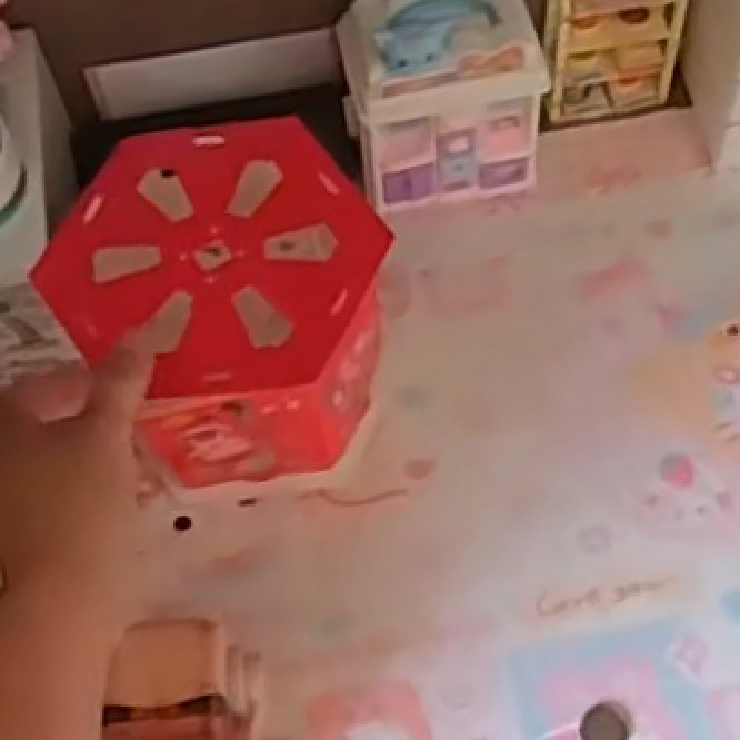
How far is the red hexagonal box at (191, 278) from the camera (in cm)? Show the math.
Edges: (219, 124), (219, 488)
True size ≈ 19.3 cm
Size in the image = 488 - 124 = 364 px
Focal length ≈ 1300 px
Distance = focal length × true size / size in the image = 1300 × 19.3 / 364 = 68.9 cm
